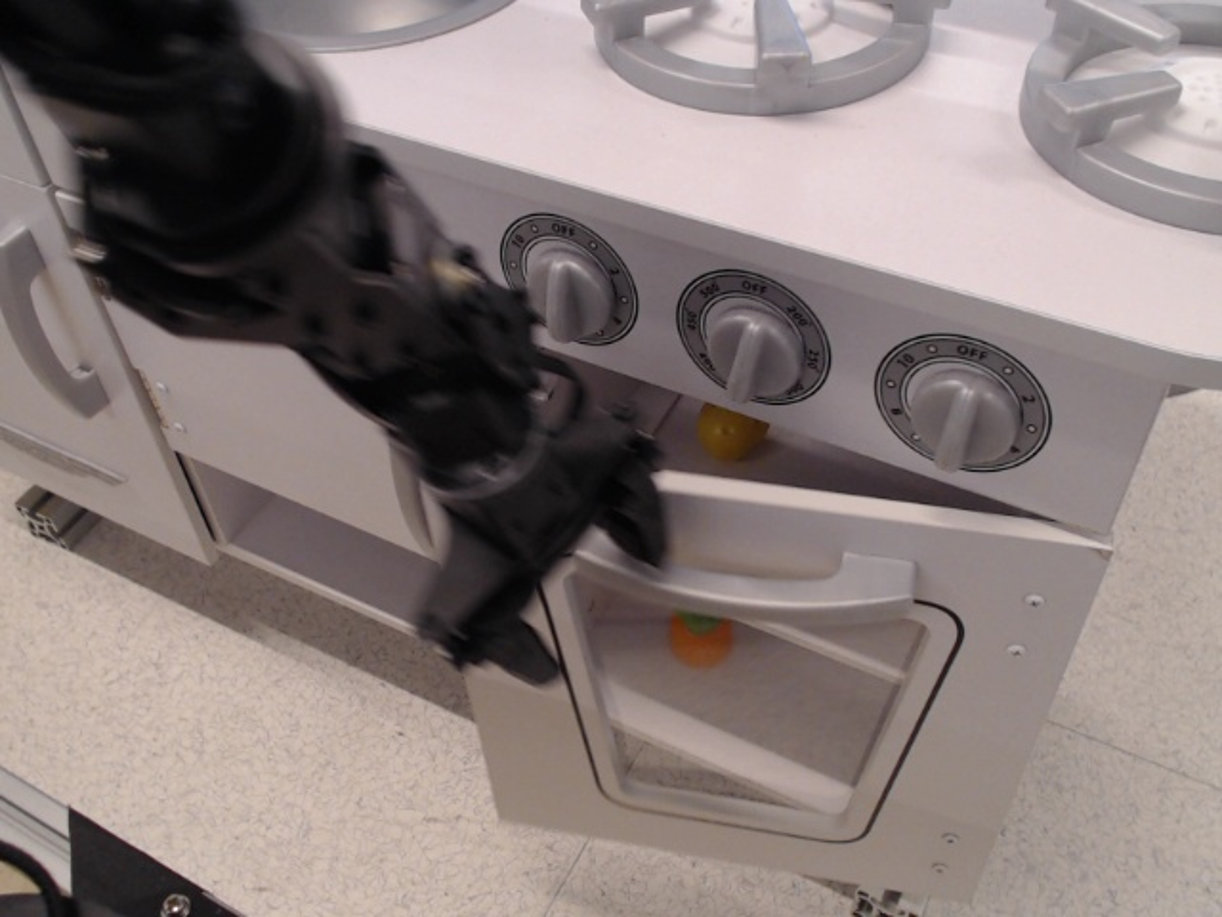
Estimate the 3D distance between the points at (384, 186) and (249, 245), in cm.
5.5
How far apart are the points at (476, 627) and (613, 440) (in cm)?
7.6
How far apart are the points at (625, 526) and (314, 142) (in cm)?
23.3
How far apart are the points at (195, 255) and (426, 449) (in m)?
0.12
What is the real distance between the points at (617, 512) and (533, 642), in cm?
5.8
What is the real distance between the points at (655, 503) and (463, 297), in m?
0.15
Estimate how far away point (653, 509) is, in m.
0.41
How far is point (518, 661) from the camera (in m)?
0.39
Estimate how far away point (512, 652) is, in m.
0.38
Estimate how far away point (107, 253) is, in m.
0.23
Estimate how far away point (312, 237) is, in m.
0.24
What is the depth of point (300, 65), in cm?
21.8
